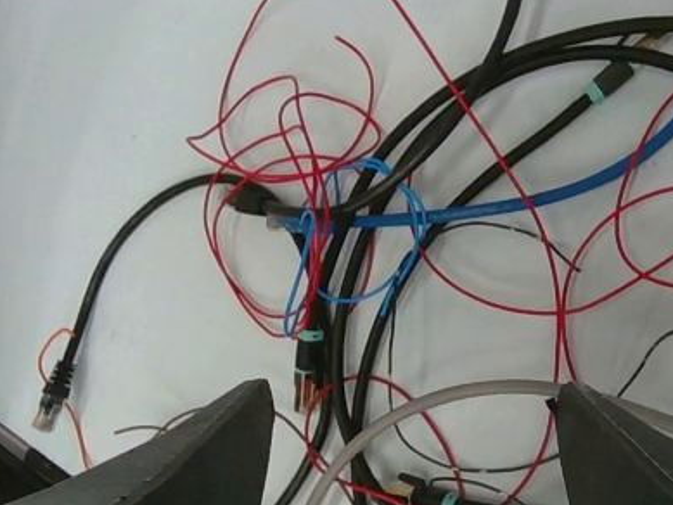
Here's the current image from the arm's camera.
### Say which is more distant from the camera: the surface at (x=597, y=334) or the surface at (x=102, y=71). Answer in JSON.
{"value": "surface at (x=102, y=71)"}

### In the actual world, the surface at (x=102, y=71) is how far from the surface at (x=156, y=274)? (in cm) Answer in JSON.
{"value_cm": 14.5}

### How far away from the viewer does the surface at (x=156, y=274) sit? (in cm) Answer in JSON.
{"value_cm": 42.4}

